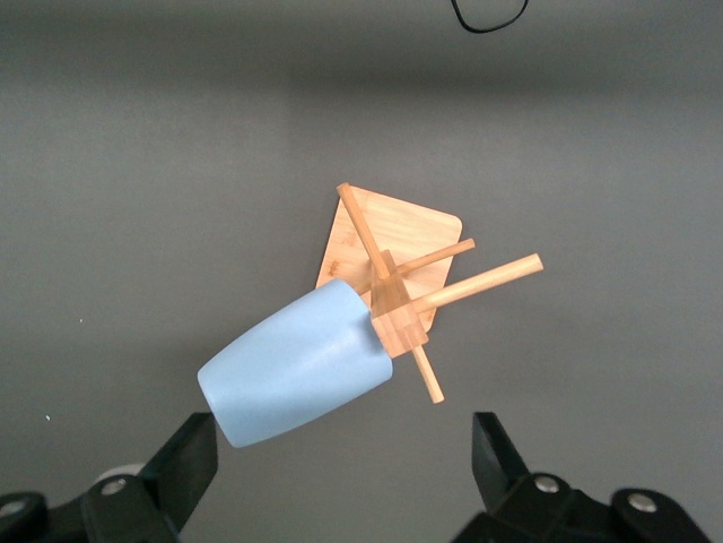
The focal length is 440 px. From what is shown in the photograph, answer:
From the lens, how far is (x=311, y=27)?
1.773 feet

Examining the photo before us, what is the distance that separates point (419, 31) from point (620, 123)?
281mm

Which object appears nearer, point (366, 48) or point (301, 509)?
point (366, 48)

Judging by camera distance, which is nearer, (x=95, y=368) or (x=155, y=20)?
(x=155, y=20)

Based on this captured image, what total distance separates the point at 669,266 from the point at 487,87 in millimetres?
337

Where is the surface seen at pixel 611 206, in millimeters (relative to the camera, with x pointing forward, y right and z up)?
(566, 322, 87)

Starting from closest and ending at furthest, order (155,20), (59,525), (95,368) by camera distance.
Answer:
(59,525)
(155,20)
(95,368)

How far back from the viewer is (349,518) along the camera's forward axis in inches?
24.82

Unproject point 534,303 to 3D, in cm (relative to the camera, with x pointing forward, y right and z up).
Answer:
(58.5, 22.8, -4.1)

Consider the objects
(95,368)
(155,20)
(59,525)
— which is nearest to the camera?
(59,525)

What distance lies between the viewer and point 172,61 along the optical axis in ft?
1.798

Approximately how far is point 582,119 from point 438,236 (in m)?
0.235

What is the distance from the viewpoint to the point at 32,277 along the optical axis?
0.587 m

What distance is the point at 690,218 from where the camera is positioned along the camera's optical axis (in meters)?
0.567

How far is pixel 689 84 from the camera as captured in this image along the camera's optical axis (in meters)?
0.544

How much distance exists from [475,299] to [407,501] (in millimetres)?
309

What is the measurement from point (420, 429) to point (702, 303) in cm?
41.6

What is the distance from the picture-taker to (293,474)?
0.622 meters

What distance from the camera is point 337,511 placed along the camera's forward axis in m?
0.629

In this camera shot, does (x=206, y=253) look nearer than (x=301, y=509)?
Yes

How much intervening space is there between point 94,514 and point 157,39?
1.977 feet

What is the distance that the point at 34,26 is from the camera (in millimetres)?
545

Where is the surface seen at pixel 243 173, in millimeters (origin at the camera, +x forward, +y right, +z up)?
(566, -158, 129)
